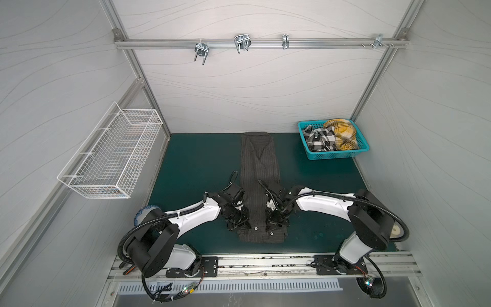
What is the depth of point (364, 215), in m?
0.458
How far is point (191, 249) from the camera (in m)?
0.657
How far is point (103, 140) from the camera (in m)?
0.681
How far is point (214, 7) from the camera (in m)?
0.750
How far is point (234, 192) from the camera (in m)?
0.708
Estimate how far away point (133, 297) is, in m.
0.692
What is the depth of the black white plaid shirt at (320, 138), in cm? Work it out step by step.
Edges: (304, 138), (335, 138)
Physical size ~ 18.3 cm
Size in the image = 335 - 304 = 31 px
Focal length ~ 190 px
Depth = focal length * physical size / size in the image = 190 * 18.3 / 31 = 112.2 cm
